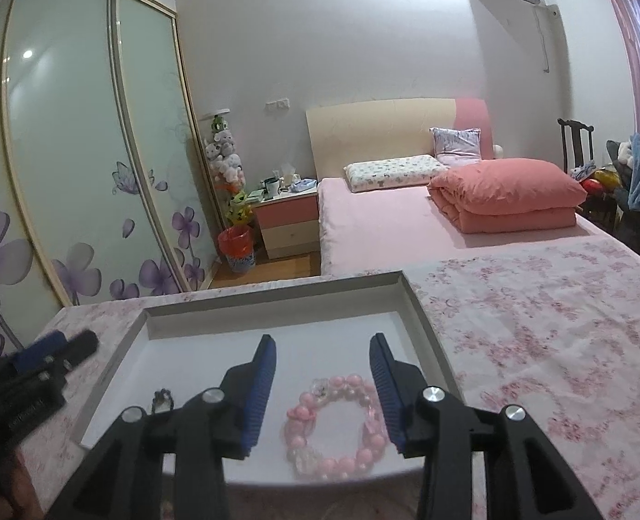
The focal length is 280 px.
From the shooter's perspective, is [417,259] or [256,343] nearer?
[256,343]

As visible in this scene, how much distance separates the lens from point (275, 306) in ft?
1.011

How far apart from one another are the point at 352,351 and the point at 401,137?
205.5 centimetres

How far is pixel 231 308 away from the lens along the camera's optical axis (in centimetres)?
31.3

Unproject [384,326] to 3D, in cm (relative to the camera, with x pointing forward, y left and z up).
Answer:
(27.1, -6.5, -6.6)

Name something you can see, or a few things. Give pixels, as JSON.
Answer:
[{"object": "pink bead bracelet", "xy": [336, 426]}]

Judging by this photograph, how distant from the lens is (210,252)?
2.069m

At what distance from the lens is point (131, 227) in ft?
3.987

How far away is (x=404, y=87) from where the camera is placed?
182.4 centimetres

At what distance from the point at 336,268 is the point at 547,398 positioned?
34.40 inches

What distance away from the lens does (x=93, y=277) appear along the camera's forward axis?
0.911 metres

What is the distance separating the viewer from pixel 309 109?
1.923 metres

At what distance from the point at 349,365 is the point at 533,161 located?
4.668ft

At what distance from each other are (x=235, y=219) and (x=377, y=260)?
55.71 inches

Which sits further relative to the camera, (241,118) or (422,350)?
(241,118)

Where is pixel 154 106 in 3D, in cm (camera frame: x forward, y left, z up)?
(138.6, 106.0, 99.6)

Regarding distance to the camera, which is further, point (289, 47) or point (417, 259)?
point (289, 47)

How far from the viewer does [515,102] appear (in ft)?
5.815
